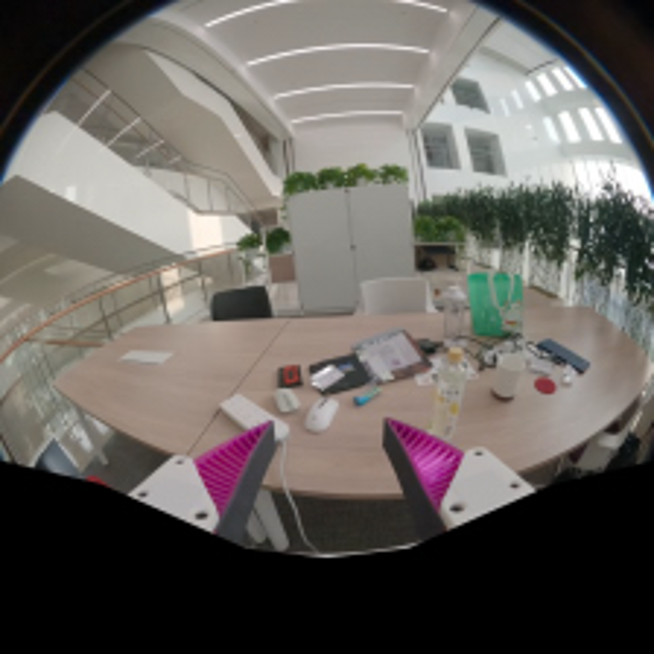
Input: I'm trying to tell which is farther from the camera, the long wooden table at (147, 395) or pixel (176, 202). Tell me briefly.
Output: Pixel (176, 202) is further away.
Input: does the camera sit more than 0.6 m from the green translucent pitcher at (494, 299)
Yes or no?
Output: yes
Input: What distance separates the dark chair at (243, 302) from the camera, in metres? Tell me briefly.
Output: Approximately 1.82 m.
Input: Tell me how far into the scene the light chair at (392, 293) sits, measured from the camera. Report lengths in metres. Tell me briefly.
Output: 1.38 m, roughly.
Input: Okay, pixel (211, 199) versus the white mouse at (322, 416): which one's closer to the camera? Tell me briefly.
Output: The white mouse at (322, 416) is closest.
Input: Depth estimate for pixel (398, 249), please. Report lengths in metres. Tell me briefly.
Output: Somewhere near 3.08 m.
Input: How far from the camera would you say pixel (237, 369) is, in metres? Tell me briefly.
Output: Approximately 0.93 m.
